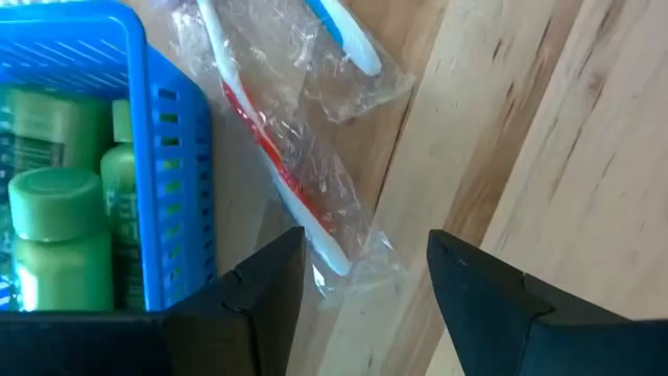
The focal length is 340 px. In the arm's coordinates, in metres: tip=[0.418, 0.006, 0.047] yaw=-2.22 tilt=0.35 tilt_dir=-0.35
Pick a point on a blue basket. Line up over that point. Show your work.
Blue basket: pixel (171, 157)
Where the gripper would land: (369, 237)
Offset right in the picture ~ -0.059 m
Offset up in the picture ~ 0.029 m
Picture right, in the arm's axes = (cos(yaw), sin(yaw)) = (cos(-2.22), sin(-2.22)) = (-0.605, -0.797)
Picture up, in the arm's axes = (-sin(yaw), cos(yaw)) = (0.797, -0.605)
Move = offset right * picture right + offset up * picture up = -0.059 * (-0.605, -0.797) + 0.029 * (0.797, -0.605) = (0.059, 0.029) m
Goal = tip + move = (0.418, 0.006) + (0.059, 0.029) = (0.477, 0.035) m
Length of the move = sqrt(0.059**2 + 0.029**2) = 0.066 m
Lined up before moving (within 0.02 m)? 0.066 >= 0.02, so no
